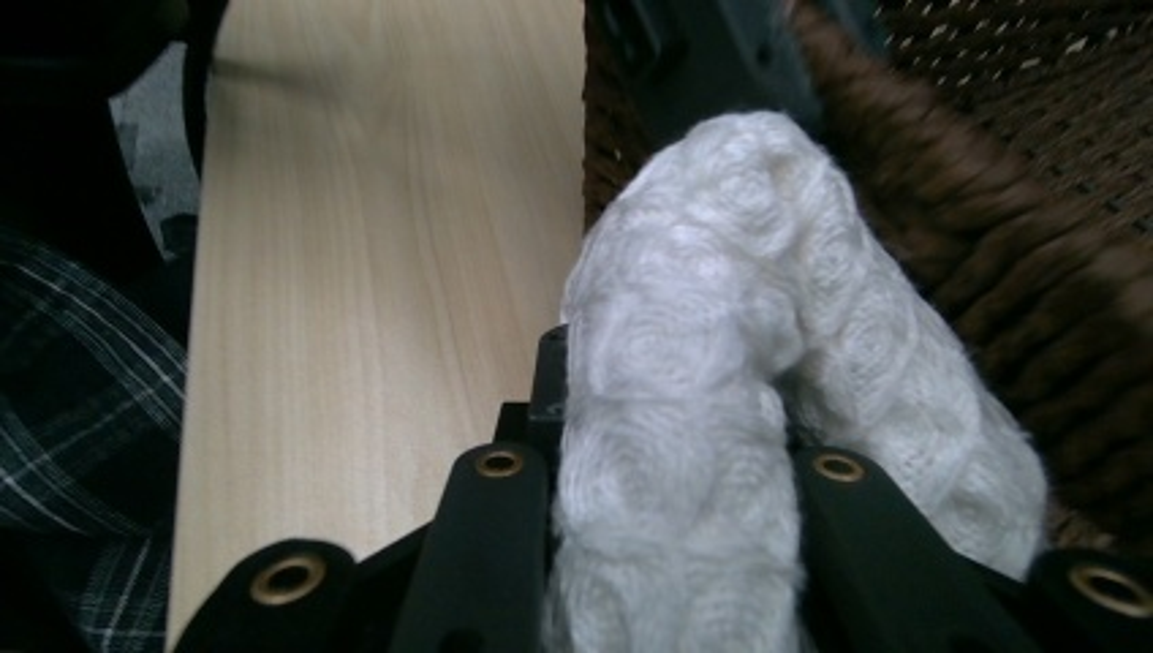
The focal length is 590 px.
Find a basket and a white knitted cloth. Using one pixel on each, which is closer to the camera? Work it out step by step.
Basket: pixel (1007, 77), depth ≈ 25.8 cm
White knitted cloth: pixel (746, 311), depth ≈ 7.1 cm
Depths: 7.1 < 25.8
Closer: white knitted cloth
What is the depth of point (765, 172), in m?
0.071
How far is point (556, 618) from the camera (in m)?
0.059
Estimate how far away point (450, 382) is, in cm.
18.7
